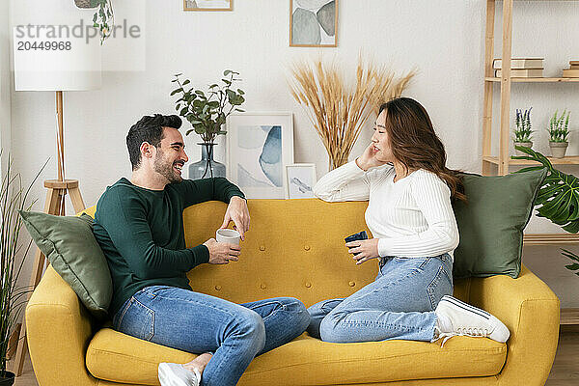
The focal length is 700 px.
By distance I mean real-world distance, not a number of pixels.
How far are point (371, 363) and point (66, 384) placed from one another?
1.05m

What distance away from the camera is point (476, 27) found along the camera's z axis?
149 inches

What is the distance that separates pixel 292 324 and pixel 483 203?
3.10 ft

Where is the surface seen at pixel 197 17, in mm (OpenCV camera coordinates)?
(-485, -923, 3666)

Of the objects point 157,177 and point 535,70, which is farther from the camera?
point 535,70

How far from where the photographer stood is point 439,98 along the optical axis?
12.6ft

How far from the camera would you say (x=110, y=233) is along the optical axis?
257cm

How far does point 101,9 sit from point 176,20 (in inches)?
14.9

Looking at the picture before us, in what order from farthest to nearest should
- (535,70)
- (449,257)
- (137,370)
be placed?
(535,70) → (449,257) → (137,370)

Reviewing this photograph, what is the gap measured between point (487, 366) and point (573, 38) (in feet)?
7.15

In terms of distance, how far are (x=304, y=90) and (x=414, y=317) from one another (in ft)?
5.24

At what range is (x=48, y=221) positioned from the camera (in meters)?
2.55

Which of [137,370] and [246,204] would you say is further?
[246,204]

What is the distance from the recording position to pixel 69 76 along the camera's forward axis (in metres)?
3.22

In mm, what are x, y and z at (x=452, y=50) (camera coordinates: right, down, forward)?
(888, -777, 3799)

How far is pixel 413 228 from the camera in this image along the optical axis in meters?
2.77

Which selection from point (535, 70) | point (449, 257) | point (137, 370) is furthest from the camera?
point (535, 70)

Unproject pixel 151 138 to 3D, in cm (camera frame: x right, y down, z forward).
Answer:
(-54, -22, 275)

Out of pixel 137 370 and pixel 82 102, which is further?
pixel 82 102

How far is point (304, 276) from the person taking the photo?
3.01m

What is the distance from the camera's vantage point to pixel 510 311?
254 cm

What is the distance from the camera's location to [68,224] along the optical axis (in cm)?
258

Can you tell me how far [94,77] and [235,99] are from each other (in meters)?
0.69
